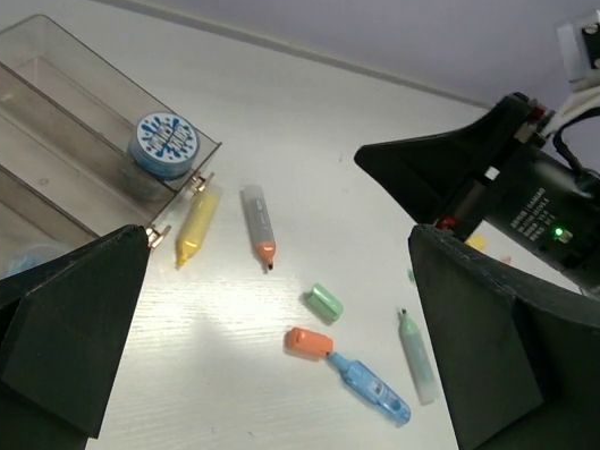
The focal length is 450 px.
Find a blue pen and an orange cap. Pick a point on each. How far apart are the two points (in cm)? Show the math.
Blue pen: pixel (357, 376), depth: about 45.8 cm
Orange cap: pixel (310, 342), depth: about 44.7 cm
Offset across the image: about 6.3 cm
Depth offset = 45.8 - 44.7 = 1.1 cm
Total distance = sqrt(offset across the image^2 + depth offset^2) = sqrt(6.3^2 + 1.1^2) = 6.4 cm
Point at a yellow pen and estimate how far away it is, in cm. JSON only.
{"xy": [192, 235], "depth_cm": 45.1}
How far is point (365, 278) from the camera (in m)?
0.54
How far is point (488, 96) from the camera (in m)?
0.95
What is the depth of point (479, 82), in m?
0.91
